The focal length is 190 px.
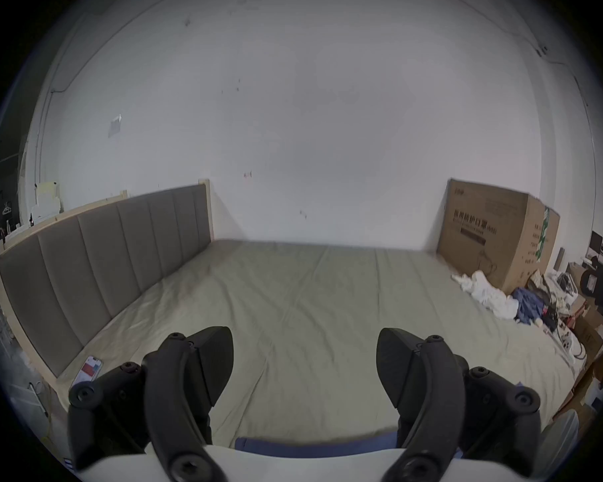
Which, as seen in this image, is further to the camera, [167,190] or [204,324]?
[167,190]

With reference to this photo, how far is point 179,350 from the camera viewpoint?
6.1 cm

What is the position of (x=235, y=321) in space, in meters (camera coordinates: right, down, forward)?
(-0.190, 0.228, 0.488)

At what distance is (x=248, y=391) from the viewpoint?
0.951ft

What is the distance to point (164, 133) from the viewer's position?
3.116 feet

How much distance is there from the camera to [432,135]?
0.848m

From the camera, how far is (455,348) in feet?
1.150

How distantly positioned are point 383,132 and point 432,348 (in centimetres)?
113.6

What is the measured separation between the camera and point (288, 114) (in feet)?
2.967

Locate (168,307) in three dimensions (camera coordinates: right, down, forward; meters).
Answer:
(-0.444, 0.217, 0.501)

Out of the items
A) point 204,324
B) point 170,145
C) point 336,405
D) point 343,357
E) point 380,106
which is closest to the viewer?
point 336,405

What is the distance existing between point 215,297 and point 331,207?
77.6cm

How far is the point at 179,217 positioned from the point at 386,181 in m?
1.118

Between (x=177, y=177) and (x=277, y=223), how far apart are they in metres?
0.771

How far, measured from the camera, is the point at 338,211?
1.073m

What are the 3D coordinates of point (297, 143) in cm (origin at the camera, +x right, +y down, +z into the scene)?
(-2.4, -54.0, 96.2)

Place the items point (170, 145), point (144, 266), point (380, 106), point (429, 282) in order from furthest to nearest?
point (170, 145) > point (380, 106) > point (429, 282) > point (144, 266)

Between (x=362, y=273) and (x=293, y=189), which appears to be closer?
(x=362, y=273)

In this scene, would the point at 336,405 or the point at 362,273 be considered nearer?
the point at 336,405

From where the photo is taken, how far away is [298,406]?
266mm

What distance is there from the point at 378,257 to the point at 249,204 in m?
0.807

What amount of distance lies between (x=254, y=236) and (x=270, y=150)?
0.524 m

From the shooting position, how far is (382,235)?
109.6 centimetres
